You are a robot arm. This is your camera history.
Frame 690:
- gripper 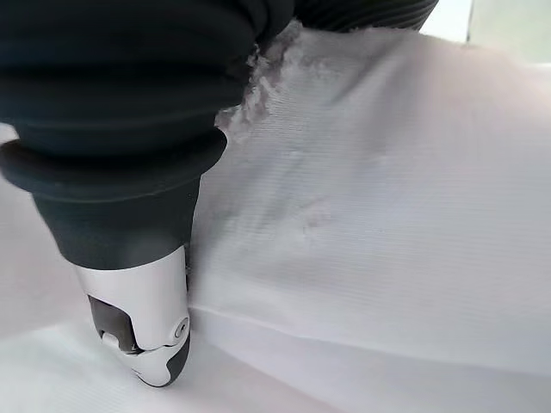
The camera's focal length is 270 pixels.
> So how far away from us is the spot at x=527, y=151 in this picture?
Roughly 8.9 cm.
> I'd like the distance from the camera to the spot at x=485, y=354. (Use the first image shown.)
Roughly 8.1 cm.
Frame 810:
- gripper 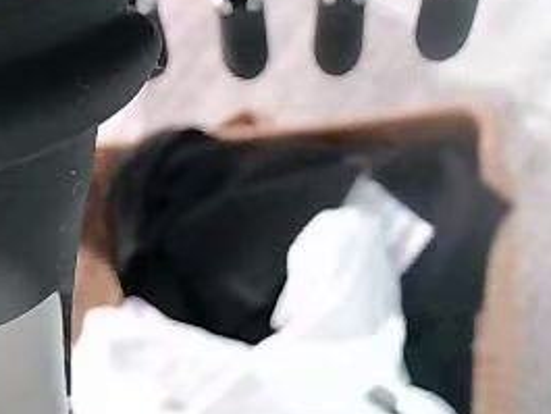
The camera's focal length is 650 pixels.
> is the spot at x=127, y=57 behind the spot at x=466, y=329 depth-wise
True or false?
False.
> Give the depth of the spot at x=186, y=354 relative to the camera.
Roughly 42.2 cm.
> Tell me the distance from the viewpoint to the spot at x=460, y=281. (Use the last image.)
Roughly 39.3 cm.
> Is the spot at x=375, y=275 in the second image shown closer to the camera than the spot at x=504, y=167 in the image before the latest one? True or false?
False.
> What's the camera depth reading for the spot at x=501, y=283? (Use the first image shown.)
Roughly 7.9 cm.
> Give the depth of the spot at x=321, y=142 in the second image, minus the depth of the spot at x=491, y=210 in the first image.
39.9 cm.
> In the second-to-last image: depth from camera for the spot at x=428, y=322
Roughly 8.3 cm.
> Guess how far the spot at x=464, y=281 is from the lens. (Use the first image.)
Roughly 8.4 cm.
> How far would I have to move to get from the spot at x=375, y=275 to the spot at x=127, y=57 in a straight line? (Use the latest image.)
Roughly 33.6 cm.
